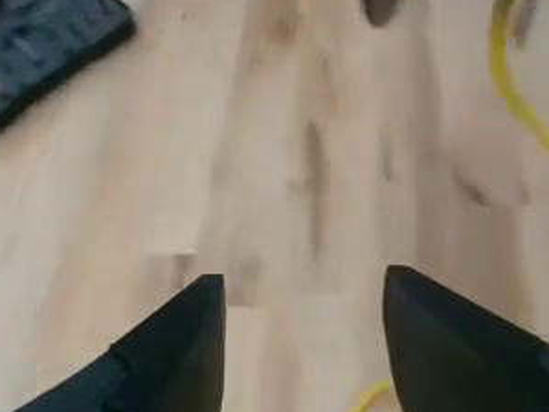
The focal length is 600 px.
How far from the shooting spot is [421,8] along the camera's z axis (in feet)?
1.339

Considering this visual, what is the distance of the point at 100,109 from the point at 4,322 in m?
0.164

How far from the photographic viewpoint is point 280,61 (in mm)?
408

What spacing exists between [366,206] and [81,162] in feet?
0.639

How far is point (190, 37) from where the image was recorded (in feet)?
1.464

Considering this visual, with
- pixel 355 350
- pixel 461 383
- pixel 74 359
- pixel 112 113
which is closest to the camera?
pixel 461 383

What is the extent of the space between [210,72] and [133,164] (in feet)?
0.290

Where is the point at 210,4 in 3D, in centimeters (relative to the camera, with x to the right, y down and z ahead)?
(-5.1, -15.8, 46.3)

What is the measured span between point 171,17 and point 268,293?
26.0cm

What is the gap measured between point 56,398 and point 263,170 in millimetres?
301

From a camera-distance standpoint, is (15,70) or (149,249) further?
(15,70)

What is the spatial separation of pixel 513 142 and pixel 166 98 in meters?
0.226

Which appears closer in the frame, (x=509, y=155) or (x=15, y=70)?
(x=509, y=155)

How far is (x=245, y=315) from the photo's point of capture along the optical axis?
1.011ft

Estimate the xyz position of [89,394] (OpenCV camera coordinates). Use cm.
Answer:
(-1.9, 2.0, 6.2)

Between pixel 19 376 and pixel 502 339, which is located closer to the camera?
pixel 502 339

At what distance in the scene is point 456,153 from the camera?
33.6 cm

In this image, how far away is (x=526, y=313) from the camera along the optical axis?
27.8 cm

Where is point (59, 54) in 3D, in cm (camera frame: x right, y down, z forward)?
(-16.3, -11.5, 44.1)

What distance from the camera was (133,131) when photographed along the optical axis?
40.3 cm

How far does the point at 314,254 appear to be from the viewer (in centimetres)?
31.9

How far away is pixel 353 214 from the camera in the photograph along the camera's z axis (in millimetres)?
328

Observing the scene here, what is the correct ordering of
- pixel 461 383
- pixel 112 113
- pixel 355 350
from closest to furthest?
pixel 461 383 < pixel 355 350 < pixel 112 113
